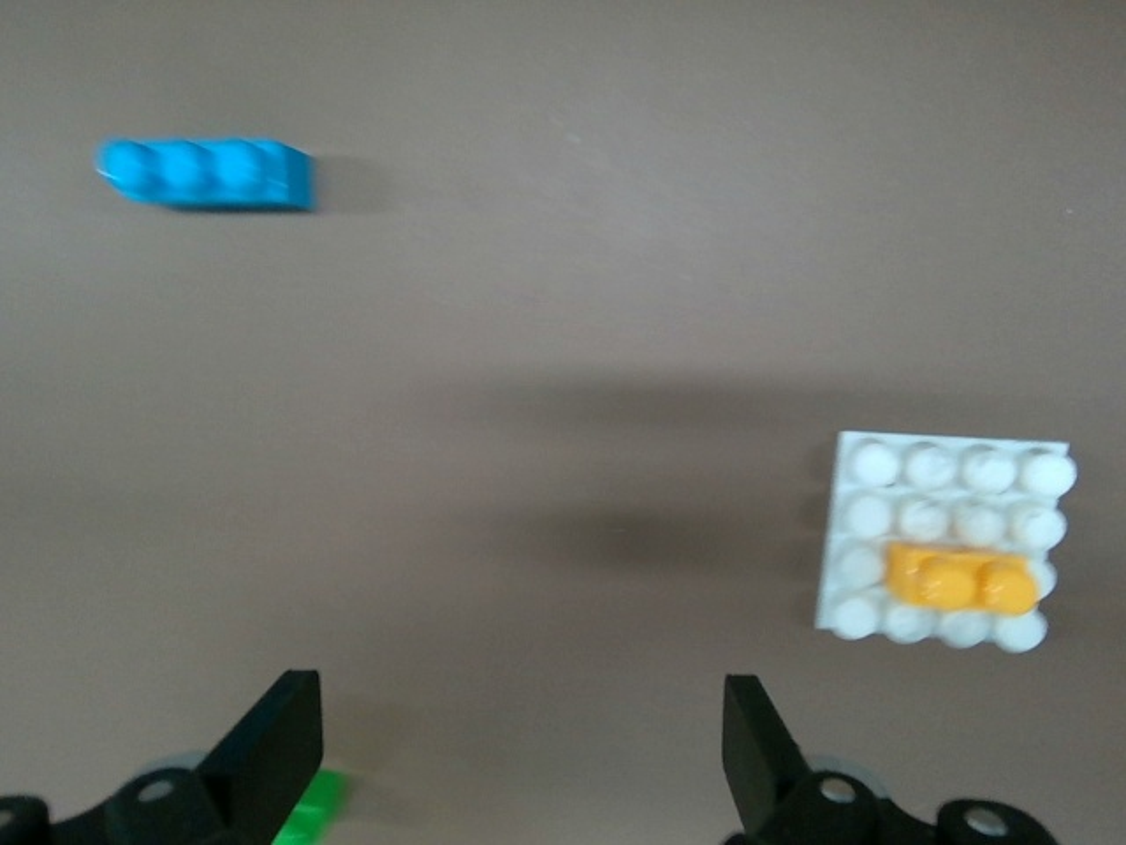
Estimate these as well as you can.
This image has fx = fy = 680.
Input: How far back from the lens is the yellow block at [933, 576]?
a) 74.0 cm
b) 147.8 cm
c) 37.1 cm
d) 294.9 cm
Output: c)
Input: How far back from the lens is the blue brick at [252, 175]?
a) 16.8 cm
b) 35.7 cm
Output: b)
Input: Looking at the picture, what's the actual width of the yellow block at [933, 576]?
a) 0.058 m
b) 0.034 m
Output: b)
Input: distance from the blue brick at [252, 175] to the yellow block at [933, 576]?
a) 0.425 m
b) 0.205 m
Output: a)
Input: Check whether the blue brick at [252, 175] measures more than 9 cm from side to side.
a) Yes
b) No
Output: b)
